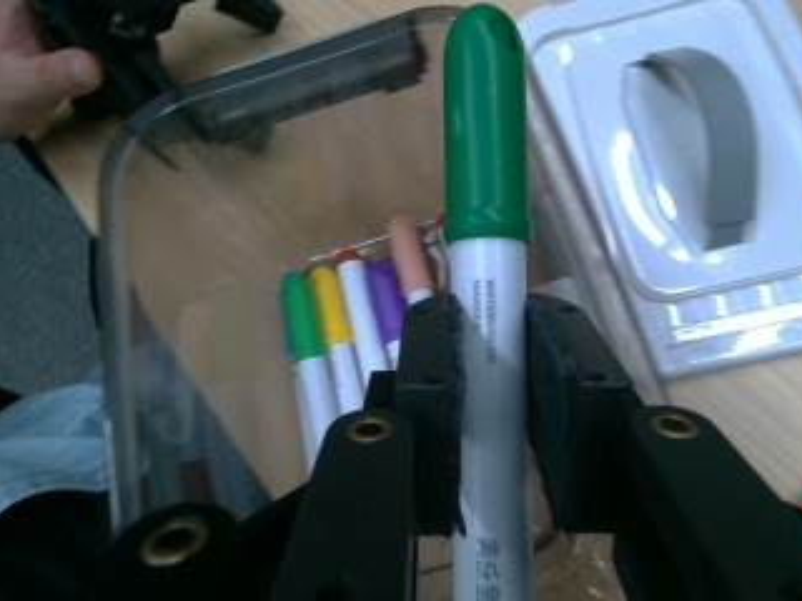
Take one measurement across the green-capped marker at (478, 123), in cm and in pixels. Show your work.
Actual size ≈ 1.5 cm
Edges: (444, 123), (525, 123)
Size in the image = 525 - 444 = 81 px
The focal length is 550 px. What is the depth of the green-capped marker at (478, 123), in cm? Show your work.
Distance = focal length × actual size / size in the image = 550 × 1.5 / 81 = 10.2 cm
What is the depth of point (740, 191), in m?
0.265
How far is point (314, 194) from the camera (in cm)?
27.9
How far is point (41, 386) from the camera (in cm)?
102.9
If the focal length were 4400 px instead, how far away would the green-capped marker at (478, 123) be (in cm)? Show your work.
Distance = focal length × actual size / size in the image = 4400 × 1.5 / 81 = 81.5 cm
